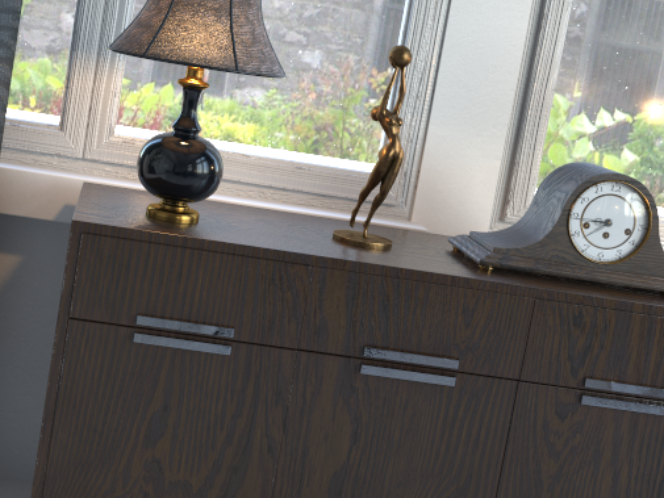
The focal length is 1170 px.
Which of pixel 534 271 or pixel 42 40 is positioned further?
pixel 42 40

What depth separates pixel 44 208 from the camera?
2.07 metres

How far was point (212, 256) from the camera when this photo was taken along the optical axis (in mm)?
1703

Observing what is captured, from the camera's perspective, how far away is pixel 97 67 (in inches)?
82.4

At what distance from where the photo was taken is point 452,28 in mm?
2194

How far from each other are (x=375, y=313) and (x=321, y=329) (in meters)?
0.08

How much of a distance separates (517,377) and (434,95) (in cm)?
63

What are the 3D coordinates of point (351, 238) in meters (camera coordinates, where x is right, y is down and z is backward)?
(0.03, -0.02, -1.87)

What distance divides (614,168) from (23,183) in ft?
3.71

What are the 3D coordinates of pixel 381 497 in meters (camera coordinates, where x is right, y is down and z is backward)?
(0.07, 0.38, -1.82)

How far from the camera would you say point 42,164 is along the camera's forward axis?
2125 millimetres

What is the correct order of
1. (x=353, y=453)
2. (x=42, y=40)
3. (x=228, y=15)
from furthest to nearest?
1. (x=42, y=40)
2. (x=353, y=453)
3. (x=228, y=15)

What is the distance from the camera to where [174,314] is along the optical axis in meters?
1.71

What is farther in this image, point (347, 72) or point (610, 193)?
point (347, 72)

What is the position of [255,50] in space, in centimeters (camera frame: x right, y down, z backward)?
(-11, -29, -171)

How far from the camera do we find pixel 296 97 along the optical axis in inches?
86.4

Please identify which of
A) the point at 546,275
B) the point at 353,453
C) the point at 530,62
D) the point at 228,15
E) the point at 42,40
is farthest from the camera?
the point at 530,62

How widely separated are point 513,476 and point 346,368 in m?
0.31

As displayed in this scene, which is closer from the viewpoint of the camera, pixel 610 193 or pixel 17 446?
pixel 610 193

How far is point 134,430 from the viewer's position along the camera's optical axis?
1738 millimetres

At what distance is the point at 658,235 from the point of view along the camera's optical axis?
6.24 ft

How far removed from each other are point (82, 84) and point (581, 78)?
3.12 ft

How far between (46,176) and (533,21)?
3.13 ft
